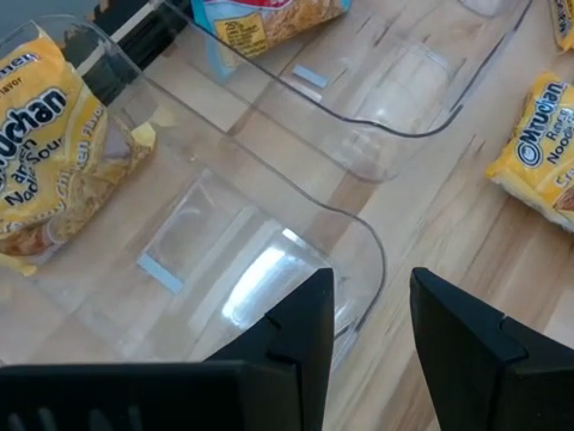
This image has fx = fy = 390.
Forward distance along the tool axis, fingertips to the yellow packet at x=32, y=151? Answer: 12.6 cm
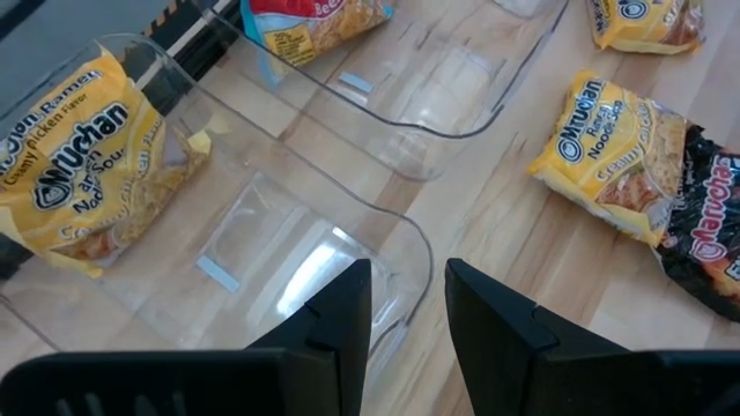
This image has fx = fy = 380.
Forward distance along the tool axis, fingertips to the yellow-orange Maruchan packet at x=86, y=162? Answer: 12.4 cm
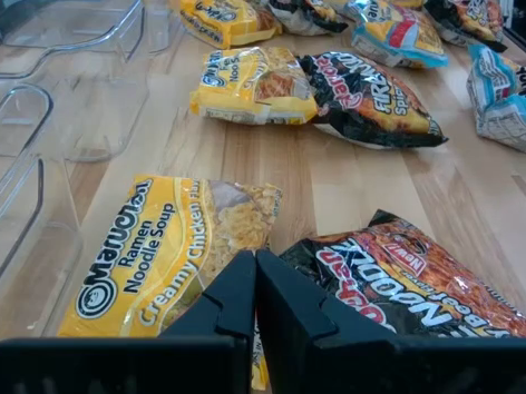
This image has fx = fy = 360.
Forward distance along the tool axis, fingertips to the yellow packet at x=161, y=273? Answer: 7.9 cm
